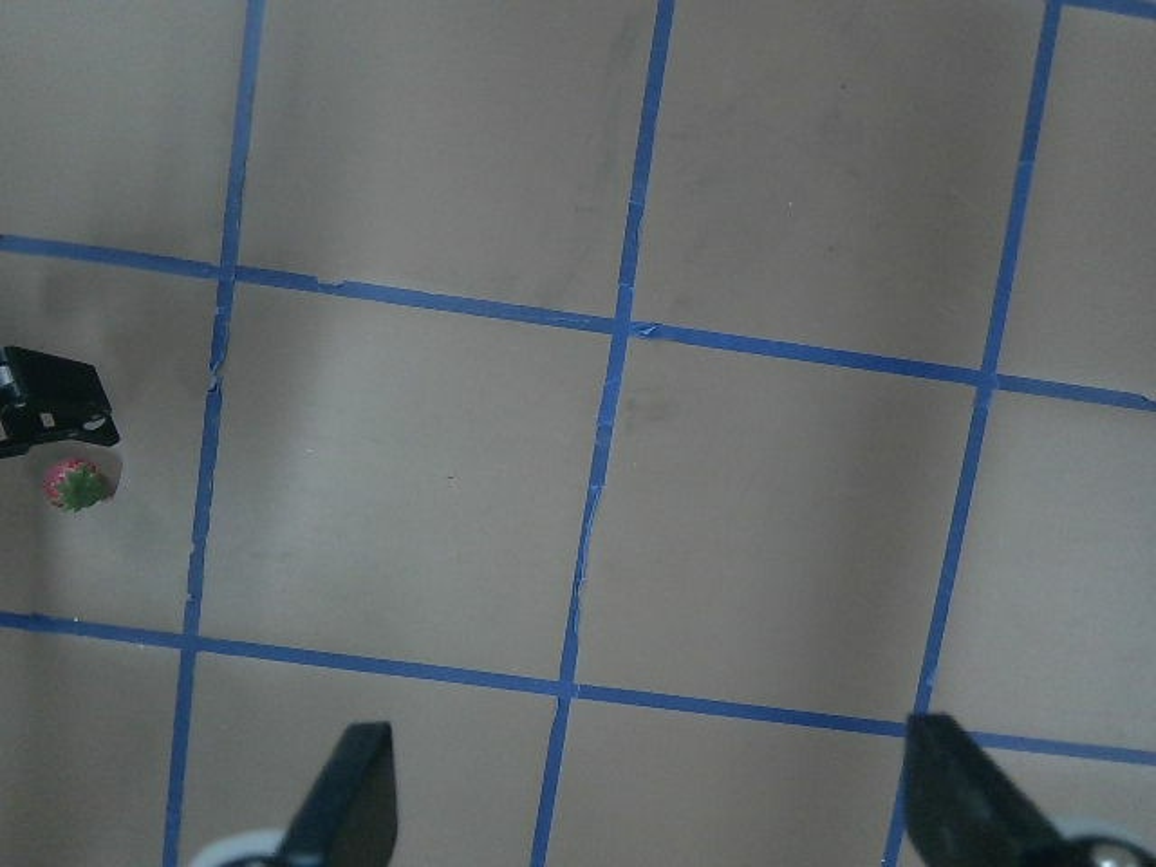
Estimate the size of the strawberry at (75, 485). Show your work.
Real span: about 3.1 cm
Edge pixels: (65, 459), (84, 506)
Span in pixels = sqrt((84 - 65)^2 + (506 - 459)^2) = 51 px
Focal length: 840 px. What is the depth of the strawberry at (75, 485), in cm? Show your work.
Depth = focal length * real span / span in pixels = 840 * 3.1 / 51 = 51.1 cm
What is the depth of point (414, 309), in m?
0.519
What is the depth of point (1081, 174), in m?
0.521
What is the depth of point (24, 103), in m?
0.496
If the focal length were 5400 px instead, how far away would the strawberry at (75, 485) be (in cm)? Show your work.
Depth = focal length * real span / span in pixels = 5400 * 3.1 / 51 = 328.2 cm
